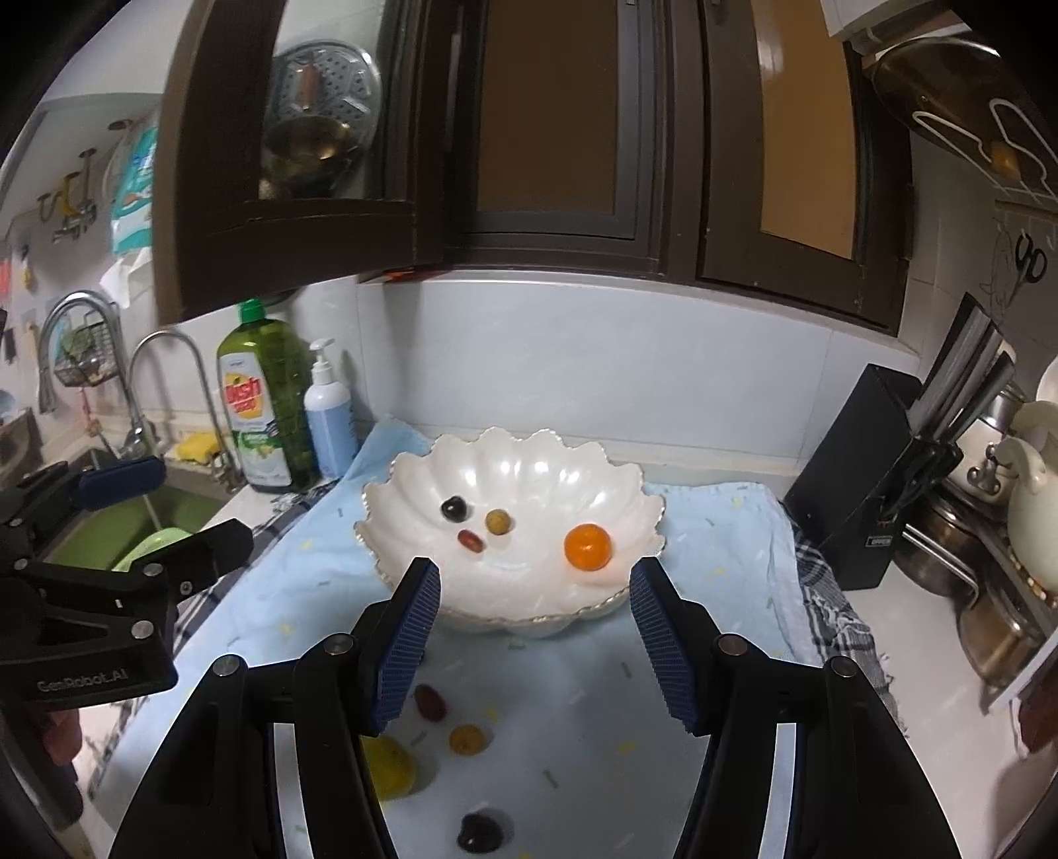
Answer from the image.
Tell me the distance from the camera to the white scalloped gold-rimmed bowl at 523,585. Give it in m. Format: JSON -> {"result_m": 0.355}
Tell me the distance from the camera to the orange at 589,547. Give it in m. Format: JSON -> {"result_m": 0.357}
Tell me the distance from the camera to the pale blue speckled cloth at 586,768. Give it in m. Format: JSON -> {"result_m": 0.210}
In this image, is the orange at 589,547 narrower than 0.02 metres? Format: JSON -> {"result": false}
